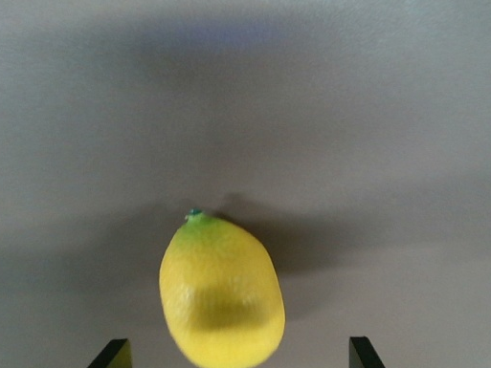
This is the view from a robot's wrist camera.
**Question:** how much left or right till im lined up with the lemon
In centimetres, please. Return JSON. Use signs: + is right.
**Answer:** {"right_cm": -1.0}

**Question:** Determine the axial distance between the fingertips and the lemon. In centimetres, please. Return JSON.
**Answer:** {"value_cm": 1.6}

